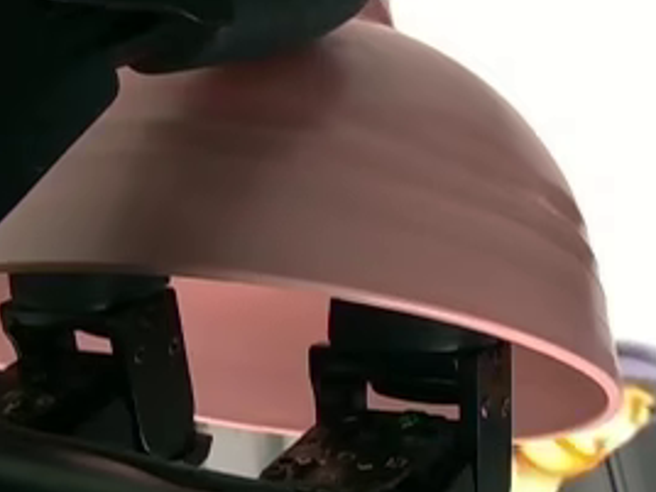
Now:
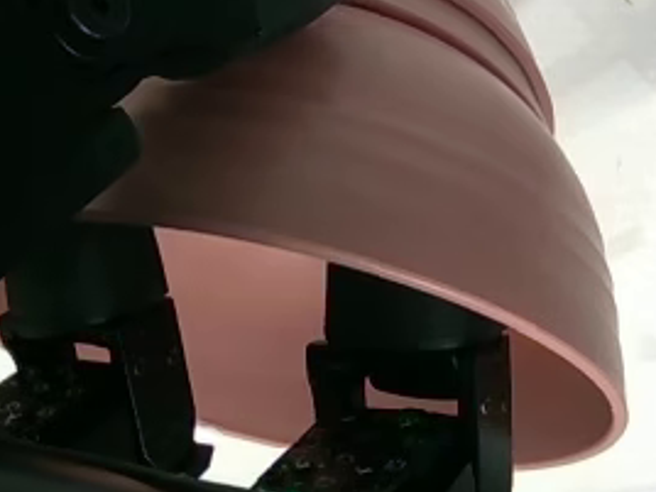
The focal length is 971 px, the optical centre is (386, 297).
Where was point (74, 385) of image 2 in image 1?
moved
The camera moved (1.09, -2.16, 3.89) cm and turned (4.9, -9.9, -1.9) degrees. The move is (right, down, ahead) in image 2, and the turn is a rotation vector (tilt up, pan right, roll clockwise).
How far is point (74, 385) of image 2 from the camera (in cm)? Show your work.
Same point in image 1: it moved, so can't triangulate
Depth by eye ~ 12.7 cm
